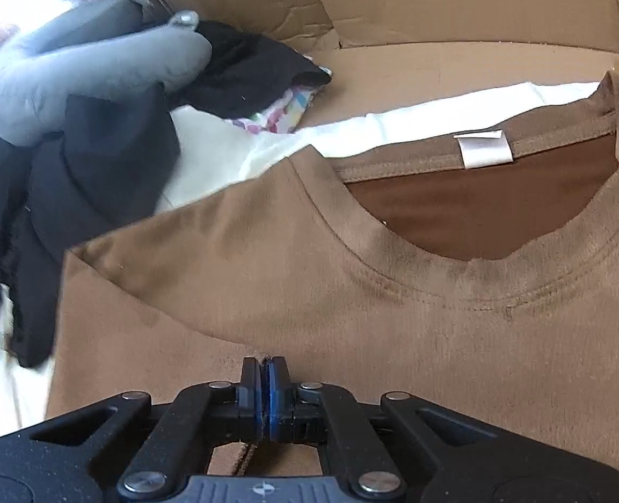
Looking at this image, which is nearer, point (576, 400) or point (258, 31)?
point (576, 400)

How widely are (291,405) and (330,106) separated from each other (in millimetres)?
311

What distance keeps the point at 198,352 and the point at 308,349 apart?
0.066 meters

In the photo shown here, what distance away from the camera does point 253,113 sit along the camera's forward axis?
341 millimetres

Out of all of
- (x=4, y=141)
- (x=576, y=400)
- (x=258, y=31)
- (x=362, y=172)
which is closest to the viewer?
(x=576, y=400)

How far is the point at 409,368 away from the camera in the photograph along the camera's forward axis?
0.151m

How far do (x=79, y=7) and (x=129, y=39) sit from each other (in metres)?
0.217

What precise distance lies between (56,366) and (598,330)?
1.028ft

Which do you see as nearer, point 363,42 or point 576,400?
point 576,400

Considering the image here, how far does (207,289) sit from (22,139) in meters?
0.283

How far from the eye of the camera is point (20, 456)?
49 mm

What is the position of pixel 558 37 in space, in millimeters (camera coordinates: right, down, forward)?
(214, -180, 251)

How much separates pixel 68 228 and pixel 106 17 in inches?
13.44

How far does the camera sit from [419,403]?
0.086 meters

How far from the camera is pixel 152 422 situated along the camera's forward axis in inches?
3.07

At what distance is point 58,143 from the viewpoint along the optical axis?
286 mm

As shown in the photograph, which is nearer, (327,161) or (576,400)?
(576,400)

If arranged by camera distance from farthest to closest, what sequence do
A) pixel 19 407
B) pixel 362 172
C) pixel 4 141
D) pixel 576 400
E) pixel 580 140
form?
1. pixel 4 141
2. pixel 19 407
3. pixel 362 172
4. pixel 580 140
5. pixel 576 400

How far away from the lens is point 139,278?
9.86 inches

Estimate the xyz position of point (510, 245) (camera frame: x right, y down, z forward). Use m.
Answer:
(0.088, -0.003, 0.158)

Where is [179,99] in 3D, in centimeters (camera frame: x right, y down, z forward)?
(-11.7, -14.3, 33.6)

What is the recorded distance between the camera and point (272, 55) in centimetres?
38.2

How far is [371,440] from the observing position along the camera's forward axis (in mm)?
69
